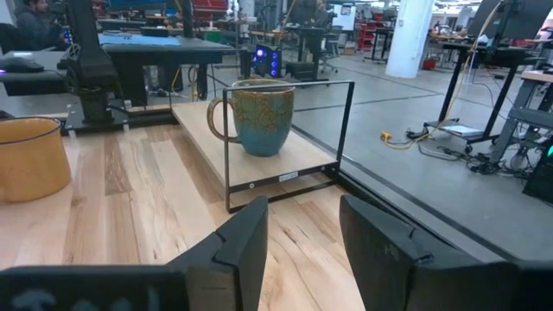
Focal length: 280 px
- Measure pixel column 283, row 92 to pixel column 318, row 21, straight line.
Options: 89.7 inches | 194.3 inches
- 194.3 inches
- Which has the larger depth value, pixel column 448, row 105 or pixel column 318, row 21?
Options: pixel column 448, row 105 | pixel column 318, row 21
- pixel column 318, row 21
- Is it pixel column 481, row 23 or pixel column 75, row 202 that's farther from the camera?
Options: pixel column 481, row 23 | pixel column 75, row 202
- pixel column 481, row 23
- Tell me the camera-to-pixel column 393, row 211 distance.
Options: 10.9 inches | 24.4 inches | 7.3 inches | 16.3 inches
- 16.3 inches
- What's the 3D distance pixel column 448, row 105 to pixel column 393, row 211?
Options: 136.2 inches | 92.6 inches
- 136.2 inches
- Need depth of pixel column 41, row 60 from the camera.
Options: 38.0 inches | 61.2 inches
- 38.0 inches
